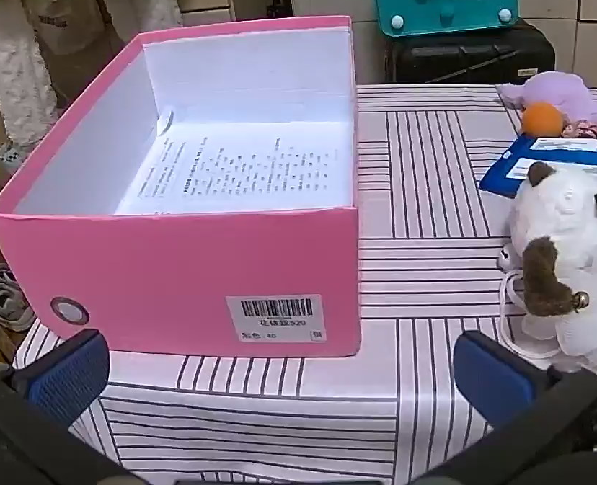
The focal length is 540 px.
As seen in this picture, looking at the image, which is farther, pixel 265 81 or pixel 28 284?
pixel 265 81

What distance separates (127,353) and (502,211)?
0.29 metres

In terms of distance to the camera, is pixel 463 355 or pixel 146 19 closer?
pixel 463 355

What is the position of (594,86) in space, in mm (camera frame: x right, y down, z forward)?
(780, -394, 1215)

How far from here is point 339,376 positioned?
29.7cm

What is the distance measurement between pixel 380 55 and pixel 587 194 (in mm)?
1005

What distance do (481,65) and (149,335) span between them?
907 millimetres

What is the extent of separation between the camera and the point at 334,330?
28.8cm

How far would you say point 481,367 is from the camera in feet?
0.42

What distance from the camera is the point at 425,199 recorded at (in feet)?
1.36

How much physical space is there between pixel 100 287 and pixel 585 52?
1.31 metres

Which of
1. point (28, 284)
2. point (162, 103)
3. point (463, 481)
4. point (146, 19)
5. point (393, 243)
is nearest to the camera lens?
point (463, 481)

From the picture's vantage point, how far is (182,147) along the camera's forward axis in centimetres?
50.2

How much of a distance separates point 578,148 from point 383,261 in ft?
0.62

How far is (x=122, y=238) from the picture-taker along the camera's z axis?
253 mm

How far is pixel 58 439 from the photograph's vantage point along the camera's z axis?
0.07 metres

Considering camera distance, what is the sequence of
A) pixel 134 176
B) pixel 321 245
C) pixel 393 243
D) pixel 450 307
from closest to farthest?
pixel 321 245 < pixel 450 307 < pixel 393 243 < pixel 134 176

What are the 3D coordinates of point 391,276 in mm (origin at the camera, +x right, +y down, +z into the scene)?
(62, 23, 353)

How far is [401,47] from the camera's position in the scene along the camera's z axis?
1.01 m

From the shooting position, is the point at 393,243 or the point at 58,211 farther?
the point at 393,243

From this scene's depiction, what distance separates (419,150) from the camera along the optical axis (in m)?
0.47

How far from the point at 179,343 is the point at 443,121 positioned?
0.34 meters

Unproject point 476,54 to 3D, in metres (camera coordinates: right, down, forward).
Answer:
(0.352, -0.364, 0.972)
